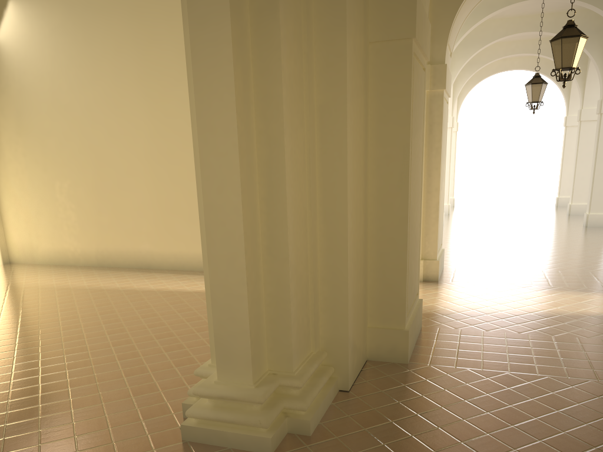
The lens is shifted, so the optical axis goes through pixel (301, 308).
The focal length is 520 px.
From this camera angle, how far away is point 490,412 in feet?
16.3

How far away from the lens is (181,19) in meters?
10.6

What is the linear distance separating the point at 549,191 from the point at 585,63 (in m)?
16.0

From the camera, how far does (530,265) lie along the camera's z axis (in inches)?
453

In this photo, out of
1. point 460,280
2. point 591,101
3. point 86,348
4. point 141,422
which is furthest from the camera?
point 591,101

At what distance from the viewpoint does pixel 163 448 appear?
452 cm

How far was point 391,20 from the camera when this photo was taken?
5.29 meters

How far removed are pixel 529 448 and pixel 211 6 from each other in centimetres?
430

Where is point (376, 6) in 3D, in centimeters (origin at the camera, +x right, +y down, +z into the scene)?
(77, -311, 530)

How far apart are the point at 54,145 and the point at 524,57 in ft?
67.3

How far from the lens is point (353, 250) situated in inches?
209

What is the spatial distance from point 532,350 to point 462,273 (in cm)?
465

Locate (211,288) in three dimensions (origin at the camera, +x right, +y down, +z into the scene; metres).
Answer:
(-0.77, -0.17, 4.43)

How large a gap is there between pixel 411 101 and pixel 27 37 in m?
10.6

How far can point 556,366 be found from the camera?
5.99 meters

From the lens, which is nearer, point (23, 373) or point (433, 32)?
point (23, 373)

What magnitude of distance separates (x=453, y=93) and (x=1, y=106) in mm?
16296

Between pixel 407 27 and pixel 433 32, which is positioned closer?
pixel 407 27

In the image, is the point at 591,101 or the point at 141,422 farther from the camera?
the point at 591,101

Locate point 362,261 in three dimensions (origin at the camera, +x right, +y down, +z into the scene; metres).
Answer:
(0.68, -0.52, 5.77)

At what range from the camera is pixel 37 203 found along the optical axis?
13.1m

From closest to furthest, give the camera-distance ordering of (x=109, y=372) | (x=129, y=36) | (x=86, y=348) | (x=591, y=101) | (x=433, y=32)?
1. (x=109, y=372)
2. (x=86, y=348)
3. (x=433, y=32)
4. (x=129, y=36)
5. (x=591, y=101)

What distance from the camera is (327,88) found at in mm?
4749
